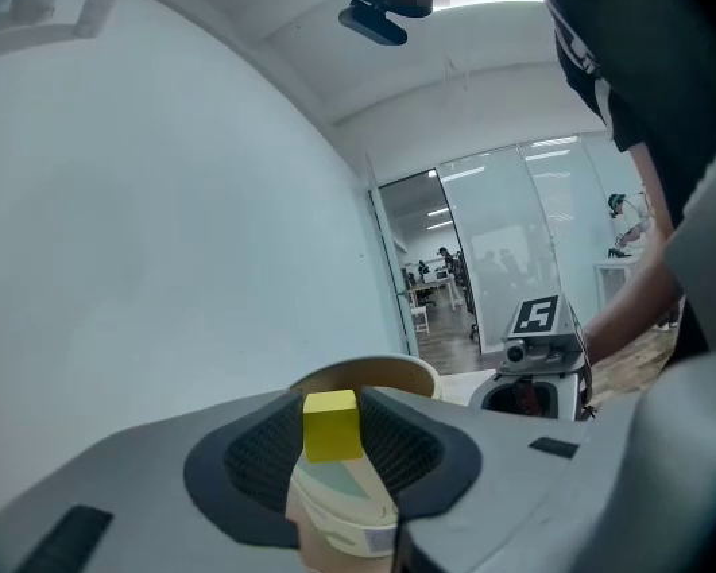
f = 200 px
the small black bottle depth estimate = Not found
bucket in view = Yes
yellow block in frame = Yes
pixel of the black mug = No black mug in view
